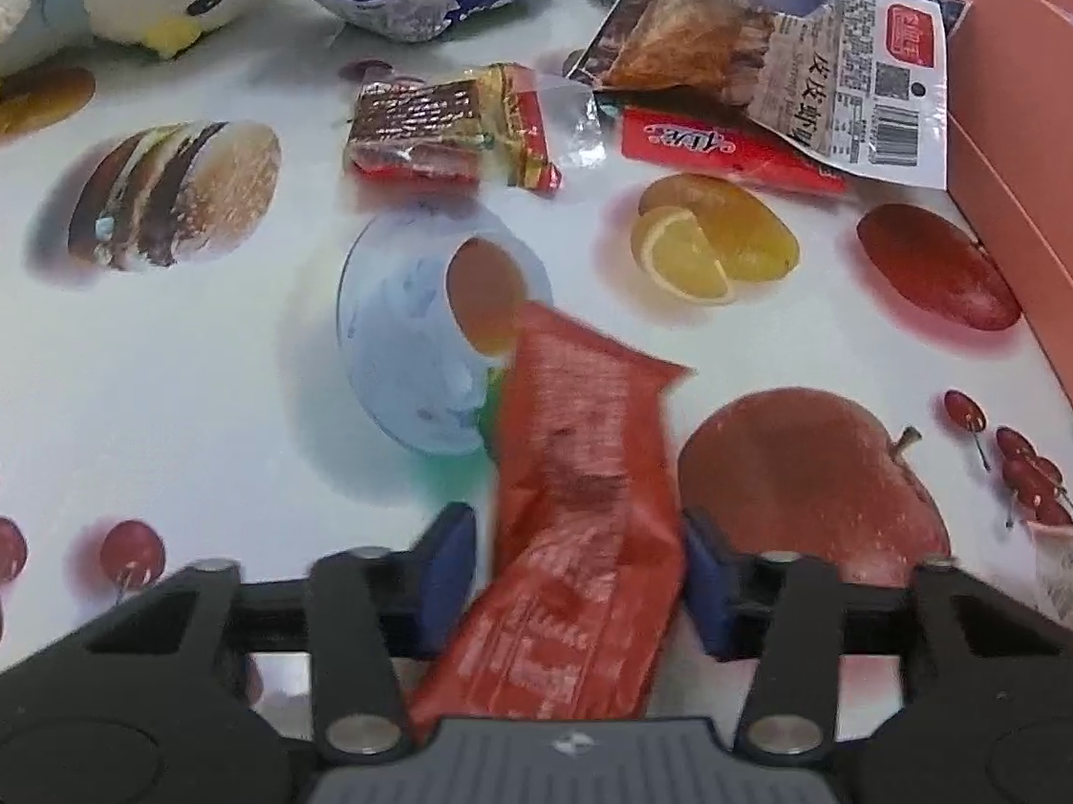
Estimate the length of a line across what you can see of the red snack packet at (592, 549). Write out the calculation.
Actual size ~ 3.9 cm
Edge pixels: (494, 522), (684, 575)
Size in pixels = sqrt((684 - 494)**2 + (575 - 522)**2) = 197 px
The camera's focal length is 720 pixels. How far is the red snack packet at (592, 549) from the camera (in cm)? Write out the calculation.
Distance = focal length * actual size / size in pixels = 720 * 3.9 / 197 = 14.3 cm
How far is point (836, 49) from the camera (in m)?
0.302
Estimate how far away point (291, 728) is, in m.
0.126
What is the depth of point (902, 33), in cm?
30.0
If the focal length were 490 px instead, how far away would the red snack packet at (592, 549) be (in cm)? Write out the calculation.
Distance = focal length * actual size / size in pixels = 490 * 3.9 / 197 = 9.7 cm
